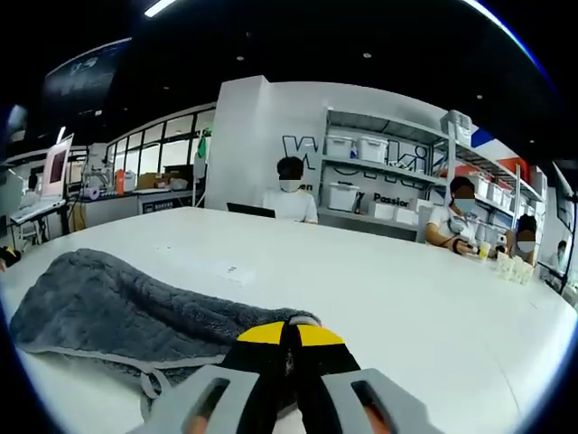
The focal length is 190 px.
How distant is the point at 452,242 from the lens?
724mm

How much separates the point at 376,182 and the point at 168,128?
14.618 ft

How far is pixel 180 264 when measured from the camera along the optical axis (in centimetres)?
35.7

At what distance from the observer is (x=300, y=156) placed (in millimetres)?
2390

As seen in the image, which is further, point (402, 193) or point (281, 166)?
point (402, 193)

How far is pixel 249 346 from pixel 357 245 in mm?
601

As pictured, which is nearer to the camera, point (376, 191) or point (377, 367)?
point (377, 367)

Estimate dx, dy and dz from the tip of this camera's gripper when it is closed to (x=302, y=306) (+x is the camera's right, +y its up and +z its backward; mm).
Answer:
(7, -61, -152)

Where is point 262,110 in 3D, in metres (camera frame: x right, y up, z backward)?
(-0.395, 1.702, -2.259)

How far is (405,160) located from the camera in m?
2.087

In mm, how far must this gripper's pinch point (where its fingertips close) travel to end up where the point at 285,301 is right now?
173

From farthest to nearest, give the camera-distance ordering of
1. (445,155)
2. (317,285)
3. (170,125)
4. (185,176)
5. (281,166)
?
(170,125) > (185,176) > (445,155) > (281,166) > (317,285)

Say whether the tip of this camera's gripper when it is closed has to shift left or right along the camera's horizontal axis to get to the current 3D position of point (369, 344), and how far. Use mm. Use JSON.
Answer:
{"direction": "right", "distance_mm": 92}

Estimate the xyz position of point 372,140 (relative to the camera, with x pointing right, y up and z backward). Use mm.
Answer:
(804, 898, -1589)

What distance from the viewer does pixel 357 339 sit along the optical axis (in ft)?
0.694

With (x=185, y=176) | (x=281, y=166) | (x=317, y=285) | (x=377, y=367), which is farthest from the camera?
(x=185, y=176)

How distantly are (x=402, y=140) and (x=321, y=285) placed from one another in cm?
259.8

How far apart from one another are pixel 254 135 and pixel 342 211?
1.542 m

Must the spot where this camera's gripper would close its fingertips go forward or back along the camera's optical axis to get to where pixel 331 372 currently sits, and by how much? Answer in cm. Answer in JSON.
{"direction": "back", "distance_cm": 6.8}

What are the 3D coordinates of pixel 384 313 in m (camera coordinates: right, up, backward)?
(0.155, -0.134, -0.267)

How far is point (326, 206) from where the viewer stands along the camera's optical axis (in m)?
1.974

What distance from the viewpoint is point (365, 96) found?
2.055 m

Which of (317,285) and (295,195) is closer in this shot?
(317,285)

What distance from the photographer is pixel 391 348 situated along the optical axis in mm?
189

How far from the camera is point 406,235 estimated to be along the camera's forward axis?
2029 millimetres

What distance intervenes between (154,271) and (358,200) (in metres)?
1.914

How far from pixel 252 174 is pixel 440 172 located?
2539mm
